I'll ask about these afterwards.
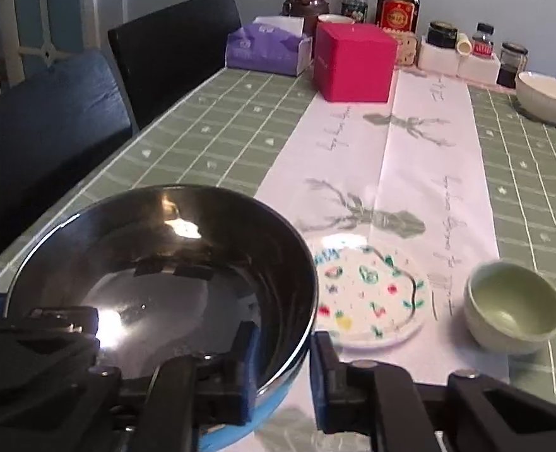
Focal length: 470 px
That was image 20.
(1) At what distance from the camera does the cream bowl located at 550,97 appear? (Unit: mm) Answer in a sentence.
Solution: The depth is 750 millimeters.
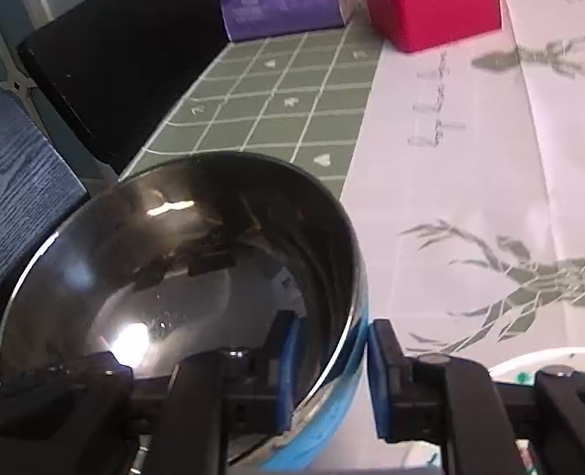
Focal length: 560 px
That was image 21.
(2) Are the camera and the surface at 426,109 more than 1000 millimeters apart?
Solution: no
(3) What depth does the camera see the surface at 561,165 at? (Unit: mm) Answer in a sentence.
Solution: It's roughly 355 millimeters from the lens.
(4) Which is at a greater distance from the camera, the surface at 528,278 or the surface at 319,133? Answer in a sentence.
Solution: The surface at 319,133 sits farther back.
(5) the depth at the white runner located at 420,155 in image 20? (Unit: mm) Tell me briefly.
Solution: Looks like 662 millimeters.
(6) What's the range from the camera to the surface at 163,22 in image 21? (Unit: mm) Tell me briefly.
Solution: Roughly 637 millimeters from the viewpoint.
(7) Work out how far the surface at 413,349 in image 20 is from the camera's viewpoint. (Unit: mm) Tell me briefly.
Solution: Looks like 391 millimeters.
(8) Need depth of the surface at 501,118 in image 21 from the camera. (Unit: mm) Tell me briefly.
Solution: Roughly 412 millimeters.
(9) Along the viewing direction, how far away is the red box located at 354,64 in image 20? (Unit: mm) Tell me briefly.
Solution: Approximately 751 millimeters.
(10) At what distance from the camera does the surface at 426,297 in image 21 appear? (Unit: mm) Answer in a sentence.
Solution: That's 307 millimeters.
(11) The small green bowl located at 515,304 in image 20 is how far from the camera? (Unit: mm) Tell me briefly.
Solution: 410 millimeters.
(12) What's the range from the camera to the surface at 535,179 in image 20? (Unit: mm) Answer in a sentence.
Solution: It's roughly 635 millimeters from the lens.
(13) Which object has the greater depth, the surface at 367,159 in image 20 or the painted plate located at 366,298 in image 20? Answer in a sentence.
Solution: My answer is the surface at 367,159 in image 20.
